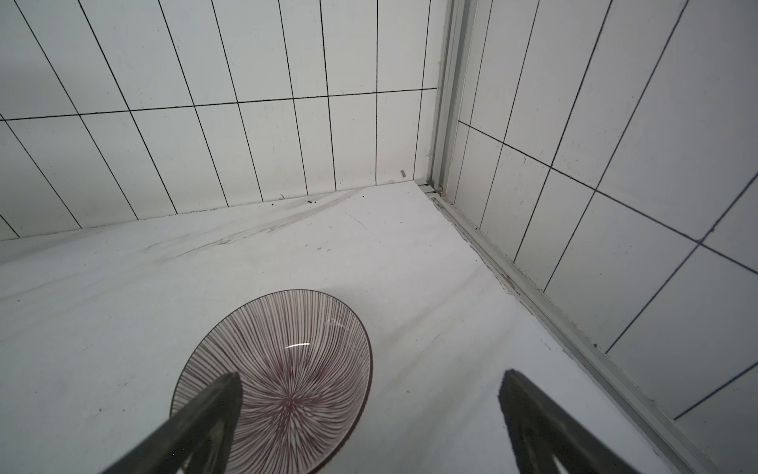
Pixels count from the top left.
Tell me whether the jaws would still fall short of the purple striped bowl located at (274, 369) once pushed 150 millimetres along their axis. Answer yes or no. no
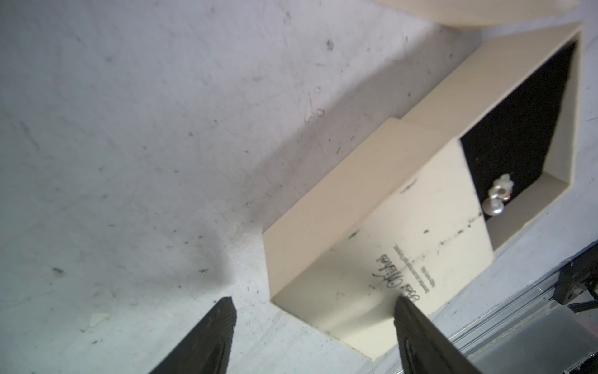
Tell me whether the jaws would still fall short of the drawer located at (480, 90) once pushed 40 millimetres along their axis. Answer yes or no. no
